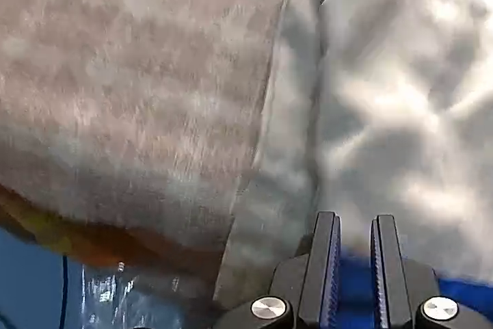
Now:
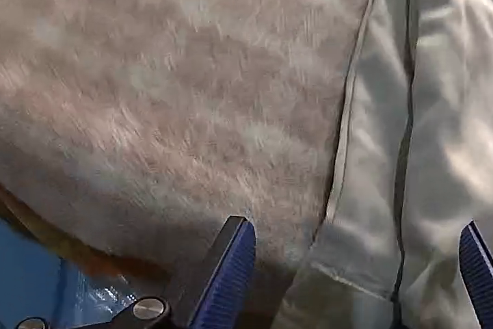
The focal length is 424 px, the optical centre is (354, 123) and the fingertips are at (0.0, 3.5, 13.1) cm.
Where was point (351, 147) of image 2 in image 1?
[275, 101]
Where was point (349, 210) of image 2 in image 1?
[275, 154]
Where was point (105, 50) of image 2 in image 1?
[64, 51]
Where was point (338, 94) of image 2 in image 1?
[266, 58]
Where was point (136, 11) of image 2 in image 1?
[87, 15]
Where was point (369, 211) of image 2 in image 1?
[293, 152]
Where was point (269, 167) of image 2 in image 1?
[209, 128]
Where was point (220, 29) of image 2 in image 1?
[160, 19]
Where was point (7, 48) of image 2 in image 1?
out of view
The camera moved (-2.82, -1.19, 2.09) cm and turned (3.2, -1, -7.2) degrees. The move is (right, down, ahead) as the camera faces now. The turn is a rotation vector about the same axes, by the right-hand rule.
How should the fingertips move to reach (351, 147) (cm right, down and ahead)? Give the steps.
Match in image 1: (275, 101)
Lens distortion: small
With the camera's turn undone = (275, 101) rotated by (-3.2, 1, 7.2) degrees = (285, 115)
Disparity in x = 285 - 351 = -66 px
Pixels from centre = 285 - 354 = -69 px
Depth = (focal length × move right - pixels from centre × move ahead) / disparity = (424 × (-2.82) - (-69) × 2.09) / (-66) = (-1195.68 - (-144.21)) / (-66) = -1051.47 / (-66) = 15.9 cm
Right of the camera = (x - centre x) × depth / focal length = (351 - 354) × 15.9 / 424 = -0.1 cm
Down from the camera = (y - centre y) × depth / focal length = (147 - 123) × 15.9 / 424 = 0.9 cm
Offset = (right, down, depth) - fingertips = (-0.1, 0.9, 15.9) - (0.0, 3.5, 13.1) = (-0.1, -2.6, 2.8) cm
Is that point where the fingertips would close? no
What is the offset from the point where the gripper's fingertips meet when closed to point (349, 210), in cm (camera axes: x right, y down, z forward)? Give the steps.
Match in image 1: (275, 154)
Lens distortion: small
With the camera's turn undone = (275, 154) rotated by (-3.2, 1, 7.2) degrees = (277, 168)
Disparity in x = 277 - 349 = -72 px
Pixels from centre = 277 - 354 = -77 px
Depth = (focal length × move right - pixels from centre × move ahead) / disparity = (424 × (-2.82) - (-77) × 2.09) / (-72) = (-1195.68 - (-160.93)) / (-72) = -1034.75 / (-72) = 14.4 cm
Right of the camera = (x - centre x) × depth / focal length = (349 - 354) × 14.4 / 424 = -0.2 cm
Down from the camera = (y - centre y) × depth / focal length = (210 - 123) × 14.4 / 424 = 3.0 cm
Offset = (right, down, depth) - fingertips = (-0.2, 3.0, 14.4) - (0.0, 3.5, 13.1) = (-0.2, -0.5, 1.3) cm
Is that point where the fingertips would close? maybe
